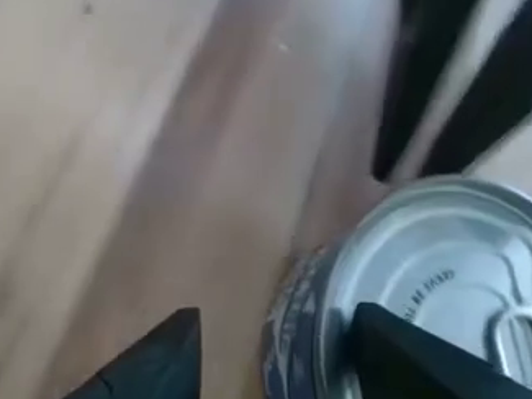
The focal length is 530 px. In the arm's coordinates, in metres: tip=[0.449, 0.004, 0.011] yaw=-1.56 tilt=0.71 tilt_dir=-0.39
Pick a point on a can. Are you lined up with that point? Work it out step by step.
Can: pixel (460, 254)
Where the gripper would land, going straight down: (288, 329)
Offset right in the image: about 0.034 m
Offset up in the image: about 0.016 m
Image right, in the arm's axes = (cos(yaw), sin(yaw)) = (cos(-1.56), sin(-1.56)) = (0.011, -1.000)
Image up, in the arm's axes = (-sin(yaw), cos(yaw)) = (1.000, 0.011)
Move = offset right * image right + offset up * image up = 0.034 * (0.011, -1.000) + 0.016 * (1.000, 0.011) = (0.016, -0.034) m
New position = tip + move = (0.449, 0.004) + (0.016, -0.034) = (0.465, -0.030) m
Length of the move = sqrt(0.016^2 + (-0.034)^2) = 0.038 m
Lined up (within 0.02 m)? 0.038 >= 0.02, so no
